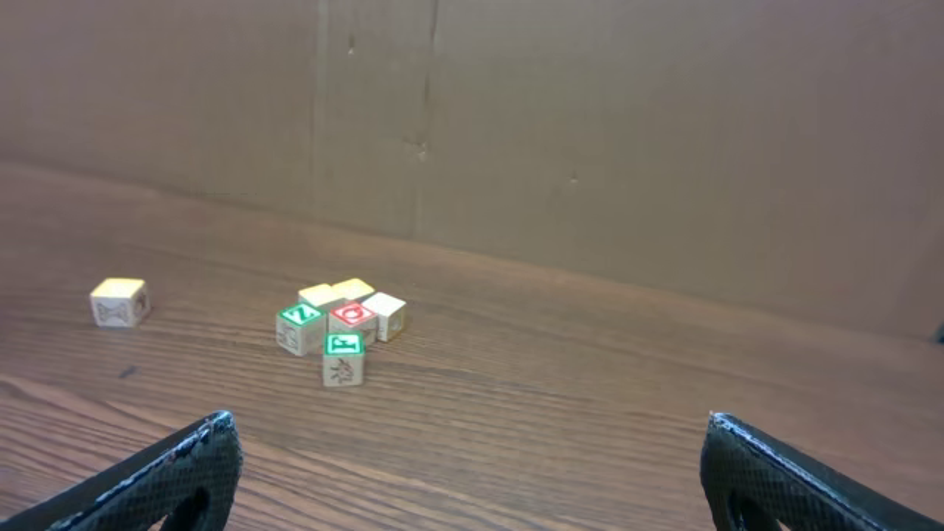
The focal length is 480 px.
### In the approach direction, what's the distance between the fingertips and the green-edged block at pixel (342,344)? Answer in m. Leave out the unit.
0.241

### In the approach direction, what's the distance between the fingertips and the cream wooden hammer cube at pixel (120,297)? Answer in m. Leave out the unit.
0.272

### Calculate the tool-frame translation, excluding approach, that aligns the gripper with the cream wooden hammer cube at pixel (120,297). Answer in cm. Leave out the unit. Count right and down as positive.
[-29.0, 11.7]

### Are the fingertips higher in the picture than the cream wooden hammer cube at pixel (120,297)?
no

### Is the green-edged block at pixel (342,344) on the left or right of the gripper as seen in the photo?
left

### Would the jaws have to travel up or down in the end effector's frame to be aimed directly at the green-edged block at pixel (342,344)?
down

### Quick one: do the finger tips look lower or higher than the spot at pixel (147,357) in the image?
lower

